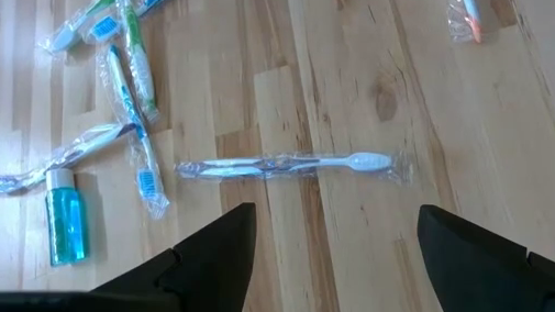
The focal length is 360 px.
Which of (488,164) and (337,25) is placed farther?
(337,25)

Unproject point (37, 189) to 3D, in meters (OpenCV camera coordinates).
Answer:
(-0.249, 0.035, 0.390)

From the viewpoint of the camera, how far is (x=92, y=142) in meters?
0.358

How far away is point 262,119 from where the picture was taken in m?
0.319

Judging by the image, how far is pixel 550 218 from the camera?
224 millimetres

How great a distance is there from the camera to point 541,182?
231 millimetres

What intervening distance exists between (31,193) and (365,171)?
0.348 metres

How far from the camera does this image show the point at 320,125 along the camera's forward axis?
0.298m

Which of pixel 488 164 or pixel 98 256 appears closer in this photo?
pixel 488 164

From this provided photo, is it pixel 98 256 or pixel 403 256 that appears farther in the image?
pixel 98 256

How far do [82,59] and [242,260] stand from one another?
403 millimetres

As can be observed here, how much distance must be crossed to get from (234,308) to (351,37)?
272mm

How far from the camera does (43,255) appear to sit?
36.7cm

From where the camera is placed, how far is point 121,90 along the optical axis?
370mm

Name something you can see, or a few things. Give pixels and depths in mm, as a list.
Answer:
- wrapped toothbrush (296, 166): 292 mm

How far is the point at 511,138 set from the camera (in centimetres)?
24.4

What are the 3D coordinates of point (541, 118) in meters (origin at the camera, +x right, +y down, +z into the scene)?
(0.190, -0.028, 0.240)

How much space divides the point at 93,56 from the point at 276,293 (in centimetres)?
32.3
